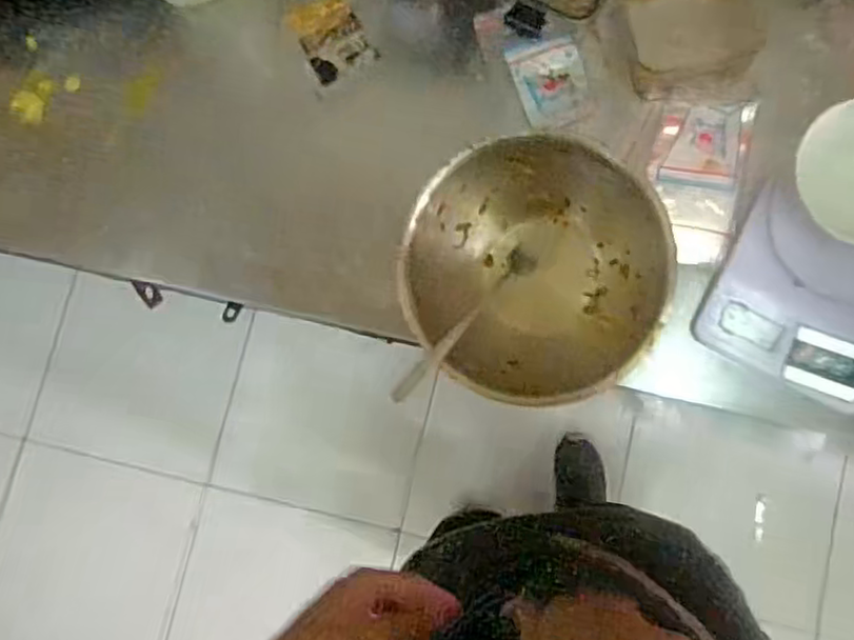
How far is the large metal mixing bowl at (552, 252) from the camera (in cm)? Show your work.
Opposite edges: (398, 269), (677, 269)
Real size ≈ 21.4 cm
Size in pixels = 677 - 398 = 279 px
Focal length ≈ 710 px
Distance = focal length * real size / size in pixels = 710 * 21.4 / 279 = 54.5 cm
